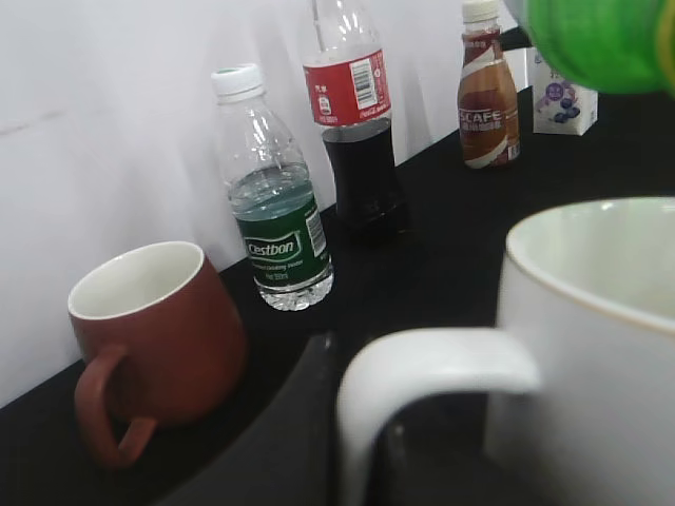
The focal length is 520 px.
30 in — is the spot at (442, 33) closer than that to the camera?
Yep.

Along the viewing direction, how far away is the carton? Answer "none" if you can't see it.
19.8 in.

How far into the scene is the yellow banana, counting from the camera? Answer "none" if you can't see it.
none

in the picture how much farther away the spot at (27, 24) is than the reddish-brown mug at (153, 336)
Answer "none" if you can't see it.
2.1 in.

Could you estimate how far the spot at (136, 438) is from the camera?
10.2 in.

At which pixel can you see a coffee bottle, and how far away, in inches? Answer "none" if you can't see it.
(486, 89), 17.9 in

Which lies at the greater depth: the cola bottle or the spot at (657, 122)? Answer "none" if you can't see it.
The spot at (657, 122).

